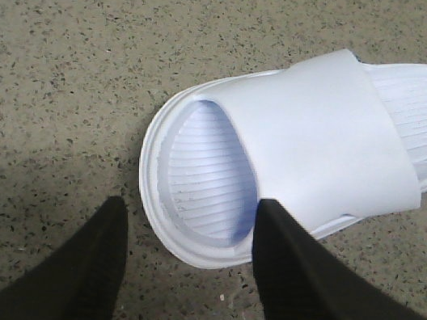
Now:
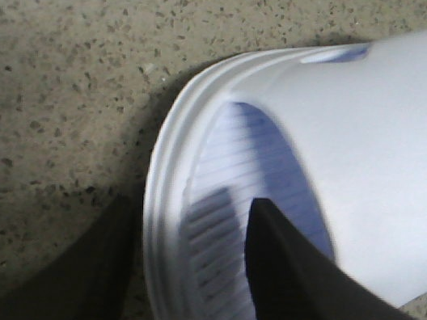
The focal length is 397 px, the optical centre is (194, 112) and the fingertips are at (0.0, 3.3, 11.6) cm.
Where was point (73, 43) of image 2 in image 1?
[107, 78]
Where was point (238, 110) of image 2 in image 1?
[203, 106]
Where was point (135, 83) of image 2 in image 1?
[145, 99]
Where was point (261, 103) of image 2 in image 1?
[214, 97]
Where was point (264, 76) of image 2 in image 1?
[219, 84]
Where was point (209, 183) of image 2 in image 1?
[183, 147]
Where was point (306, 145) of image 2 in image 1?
[238, 116]
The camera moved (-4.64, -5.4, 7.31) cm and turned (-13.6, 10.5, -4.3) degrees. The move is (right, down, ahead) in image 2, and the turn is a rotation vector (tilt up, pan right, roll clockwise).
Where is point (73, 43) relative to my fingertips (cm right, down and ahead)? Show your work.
In image 1: (107, 78)
Lens distortion: small
With the camera's turn undone = (107, 78) rotated by (13.6, -10.5, 4.3) degrees = (26, -37)
Parallax in y = -37 - 43 = -80 px
Pixels from centre = -37 - 112 = -149 px
Depth = (focal length * move down - pixels from centre * move ahead) / parallax = (397 * (-5.4) - (-149) * 7.31) / (-80) = (-2143.8 - (-1089.19)) / (-80) = -1054.61 / (-80) = 13.2 cm
Right of the camera = (x - centre x) * depth / focal length = (73 - 194) * 13.2 / 397 = -4.0 cm
Down from the camera = (y - centre y) * depth / focal length = (43 - 112) * 13.2 / 397 = -2.3 cm
From the fingertips = (right, down, depth) - fingertips = (-4.0, -2.3, 13.2) - (0.0, 3.3, 11.6) = (-4.0, -5.6, 1.6) cm
Is that point where the fingertips would close? no
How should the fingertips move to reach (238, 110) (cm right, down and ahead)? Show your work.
In image 1: (203, 106)
Lens distortion: small
With the camera's turn undone = (203, 106) rotated by (13.6, -10.5, 4.3) degrees = (133, 7)
Parallax in x = 133 - 238 = -105 px
Pixels from centre = 133 - 194 = -61 px
Depth = (focal length * move right - pixels from centre * move ahead) / parallax = (397 * (-4.64) - (-61) * 7.31) / (-105) = (-1842.08 - (-445.91)) / (-105) = -1396.17 / (-105) = 13.3 cm
Right of the camera = (x - centre x) * depth / focal length = (238 - 194) * 13.3 / 397 = 1.5 cm
Down from the camera = (y - centre y) * depth / focal length = (110 - 112) * 13.3 / 397 = -0.1 cm
From the fingertips = (right, down, depth) - fingertips = (1.5, -0.1, 13.3) - (0.0, 3.3, 11.6) = (1.5, -3.4, 1.7) cm
Is that point where the fingertips would close? no
